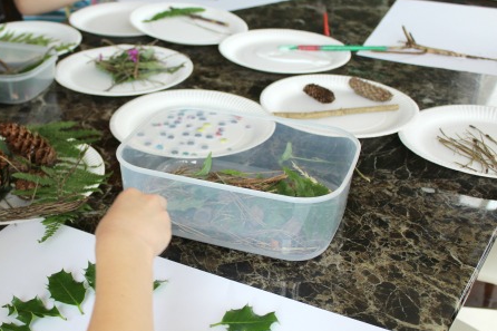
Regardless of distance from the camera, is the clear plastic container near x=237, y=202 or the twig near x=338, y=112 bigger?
The clear plastic container
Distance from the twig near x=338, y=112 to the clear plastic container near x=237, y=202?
11 inches
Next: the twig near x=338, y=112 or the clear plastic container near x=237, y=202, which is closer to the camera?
The clear plastic container
